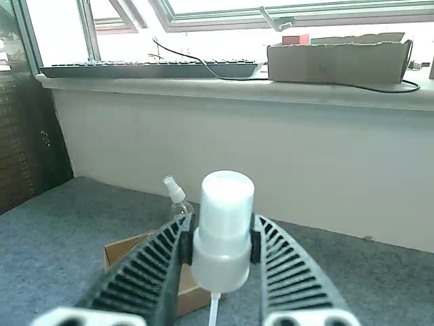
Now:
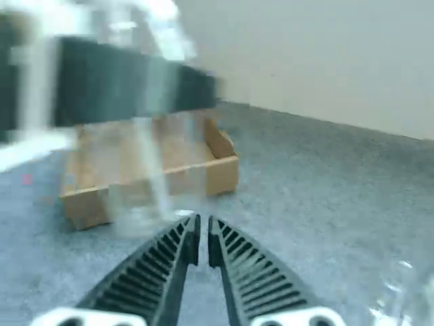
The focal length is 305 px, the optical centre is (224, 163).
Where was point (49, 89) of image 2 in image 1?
out of view
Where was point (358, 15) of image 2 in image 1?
[302, 169]
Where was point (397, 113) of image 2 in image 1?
[341, 231]
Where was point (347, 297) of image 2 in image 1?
out of view
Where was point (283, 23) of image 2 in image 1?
[253, 170]
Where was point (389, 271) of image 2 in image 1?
out of view
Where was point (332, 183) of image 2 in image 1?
hidden
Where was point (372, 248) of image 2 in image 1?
out of view
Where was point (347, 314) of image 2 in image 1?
out of view
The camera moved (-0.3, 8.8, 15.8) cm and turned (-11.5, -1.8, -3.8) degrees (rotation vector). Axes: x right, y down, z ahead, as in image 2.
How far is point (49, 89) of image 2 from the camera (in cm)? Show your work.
Match in image 1: out of view, so can't triangulate
Depth ~ 7.4 cm
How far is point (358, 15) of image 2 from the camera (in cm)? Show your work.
Match in image 1: (302, 169)
Lens distortion: small
With the camera's turn undone = (302, 169) rotated by (11.5, 1.8, 3.8) degrees = (315, 113)
Disparity in y = 113 - 15 = 98 px
Pixels from centre = 113 - 163 = -50 px
Depth = (focal length * move down - pixels from centre * move ahead) / disparity = (305 * 8.8 - (-50) * 15.8) / 98 = (2684 - (-790)) / 98 = 3474 / 98 = 35.4 cm
